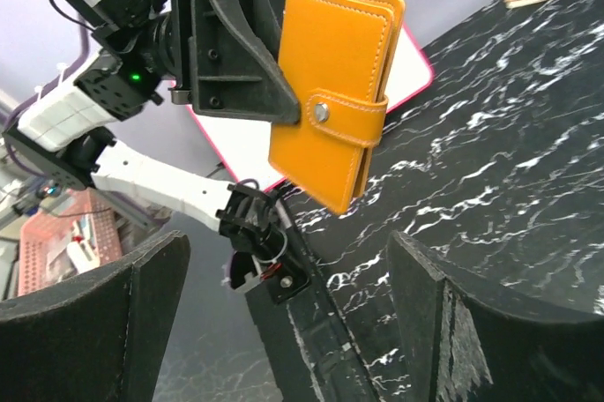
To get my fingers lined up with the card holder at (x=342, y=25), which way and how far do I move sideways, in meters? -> right by 0.026 m
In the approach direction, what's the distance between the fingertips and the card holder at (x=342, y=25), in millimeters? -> ~91 mm
